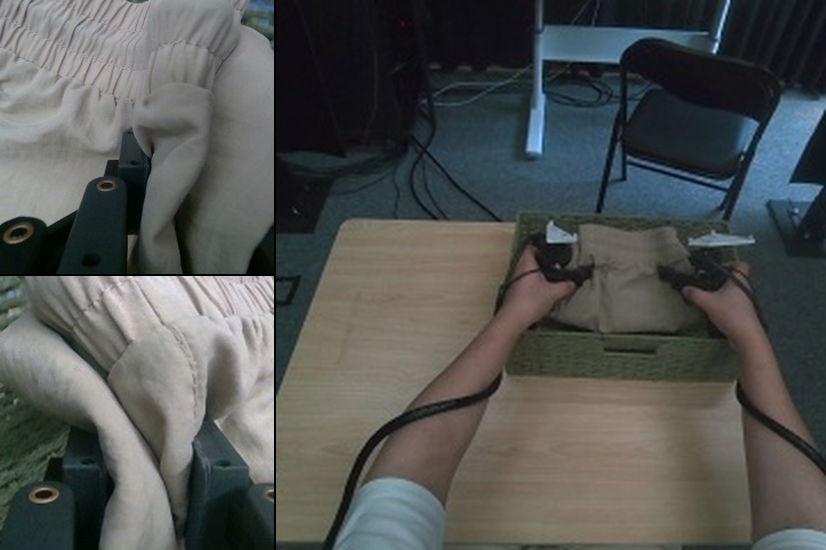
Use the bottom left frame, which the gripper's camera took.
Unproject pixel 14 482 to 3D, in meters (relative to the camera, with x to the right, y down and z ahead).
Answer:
(-0.066, 0.037, 0.189)

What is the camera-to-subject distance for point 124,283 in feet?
0.278

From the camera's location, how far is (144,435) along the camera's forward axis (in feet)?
0.284

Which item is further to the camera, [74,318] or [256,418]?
[256,418]

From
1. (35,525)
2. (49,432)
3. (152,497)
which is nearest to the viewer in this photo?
(35,525)

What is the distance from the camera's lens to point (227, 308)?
0.104 metres

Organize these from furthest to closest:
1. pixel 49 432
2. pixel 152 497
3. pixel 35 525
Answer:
pixel 49 432 → pixel 152 497 → pixel 35 525

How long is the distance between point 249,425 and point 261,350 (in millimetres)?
25

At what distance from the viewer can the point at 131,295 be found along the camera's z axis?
8.5 centimetres

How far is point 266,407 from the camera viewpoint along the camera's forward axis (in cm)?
11.4

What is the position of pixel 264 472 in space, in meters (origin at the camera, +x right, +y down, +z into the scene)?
(0.035, 0.017, 0.103)

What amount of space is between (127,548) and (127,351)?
4.4 centimetres

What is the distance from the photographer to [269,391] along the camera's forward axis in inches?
4.64

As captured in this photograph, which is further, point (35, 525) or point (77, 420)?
point (77, 420)

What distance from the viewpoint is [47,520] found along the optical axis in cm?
6.4

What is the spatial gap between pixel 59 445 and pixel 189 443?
137 mm

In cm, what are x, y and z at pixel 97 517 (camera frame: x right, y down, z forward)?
(-0.9, 2.3, 7.8)

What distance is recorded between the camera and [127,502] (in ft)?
0.258

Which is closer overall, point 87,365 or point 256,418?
point 87,365

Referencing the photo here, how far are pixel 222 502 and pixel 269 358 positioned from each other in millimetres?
59

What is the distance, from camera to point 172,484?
0.087 meters

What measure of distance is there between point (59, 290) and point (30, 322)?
0.042ft

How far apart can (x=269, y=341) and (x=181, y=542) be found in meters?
0.069
